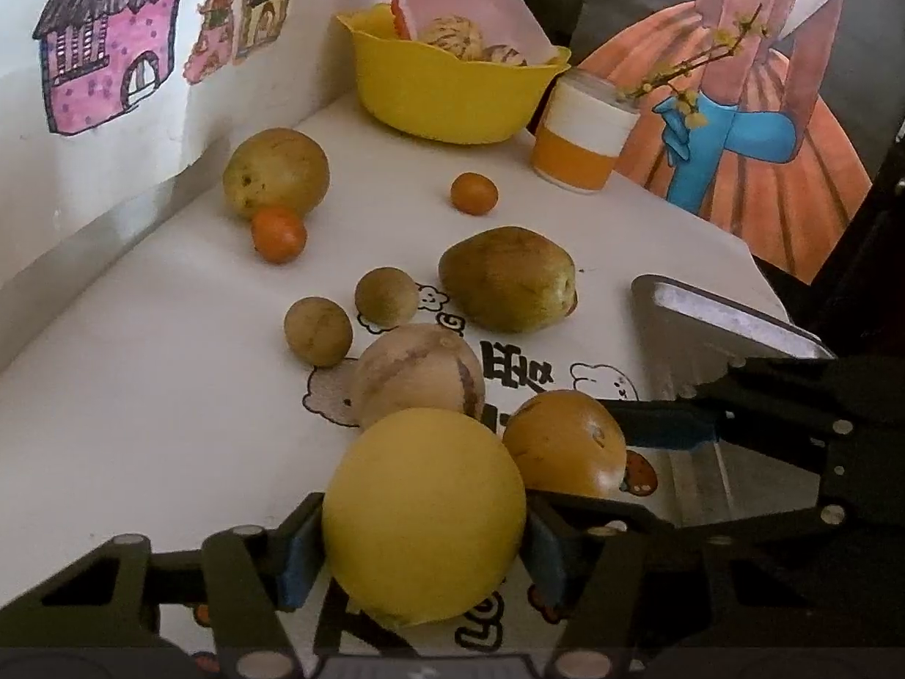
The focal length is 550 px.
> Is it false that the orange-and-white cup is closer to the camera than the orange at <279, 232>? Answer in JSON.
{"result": "yes"}
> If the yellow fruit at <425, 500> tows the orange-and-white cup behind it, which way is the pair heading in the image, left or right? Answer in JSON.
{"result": "left"}
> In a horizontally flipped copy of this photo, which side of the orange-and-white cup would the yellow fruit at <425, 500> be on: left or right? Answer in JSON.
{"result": "right"}
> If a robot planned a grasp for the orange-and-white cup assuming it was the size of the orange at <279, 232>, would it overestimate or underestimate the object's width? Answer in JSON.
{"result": "underestimate"}
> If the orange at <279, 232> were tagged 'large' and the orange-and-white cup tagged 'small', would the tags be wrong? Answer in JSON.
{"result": "yes"}
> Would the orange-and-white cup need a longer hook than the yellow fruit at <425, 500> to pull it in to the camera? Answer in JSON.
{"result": "yes"}
